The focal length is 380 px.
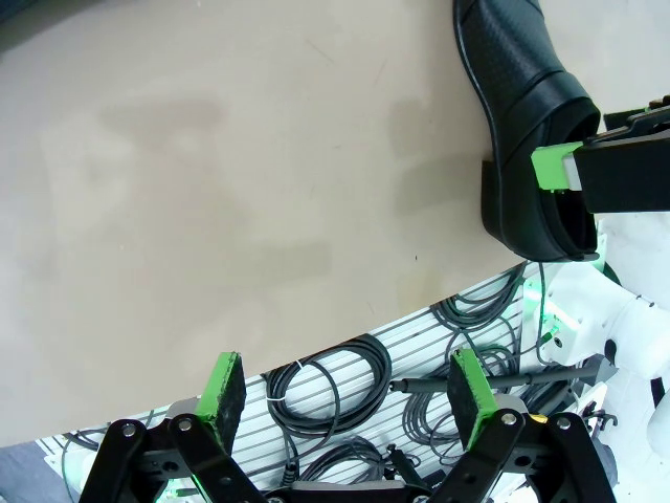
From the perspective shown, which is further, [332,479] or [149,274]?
[332,479]

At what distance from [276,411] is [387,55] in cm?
43.3

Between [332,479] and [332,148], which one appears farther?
[332,479]

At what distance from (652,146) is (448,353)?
0.501m

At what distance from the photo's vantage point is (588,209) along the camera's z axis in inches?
5.80

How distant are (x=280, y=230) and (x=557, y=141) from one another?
0.198m

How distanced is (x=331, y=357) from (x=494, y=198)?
0.311 metres

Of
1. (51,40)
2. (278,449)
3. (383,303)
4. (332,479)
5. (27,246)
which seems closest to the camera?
(51,40)

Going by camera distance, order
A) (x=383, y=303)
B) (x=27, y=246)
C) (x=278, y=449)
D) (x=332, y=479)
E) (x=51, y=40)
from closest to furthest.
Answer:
(x=51, y=40)
(x=27, y=246)
(x=383, y=303)
(x=278, y=449)
(x=332, y=479)

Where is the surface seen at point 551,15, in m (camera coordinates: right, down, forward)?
(0.205, -0.227, 0.263)

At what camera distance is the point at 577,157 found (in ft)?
0.461

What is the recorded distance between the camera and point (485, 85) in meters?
0.245

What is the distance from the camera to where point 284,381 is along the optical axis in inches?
18.27

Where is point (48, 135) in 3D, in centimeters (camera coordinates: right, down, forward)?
(-18.9, -7.8, 19.0)

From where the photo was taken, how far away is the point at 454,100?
0.268 m

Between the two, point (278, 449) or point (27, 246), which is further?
point (278, 449)

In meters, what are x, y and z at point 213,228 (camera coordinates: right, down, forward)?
(-0.083, -0.017, 0.249)

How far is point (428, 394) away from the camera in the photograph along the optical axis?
0.576m

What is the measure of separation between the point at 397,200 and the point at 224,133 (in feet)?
0.446

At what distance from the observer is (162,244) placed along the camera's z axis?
242 mm

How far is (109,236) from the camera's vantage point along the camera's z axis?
0.227 m

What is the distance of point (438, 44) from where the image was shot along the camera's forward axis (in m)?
0.248

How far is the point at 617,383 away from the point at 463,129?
0.936 meters
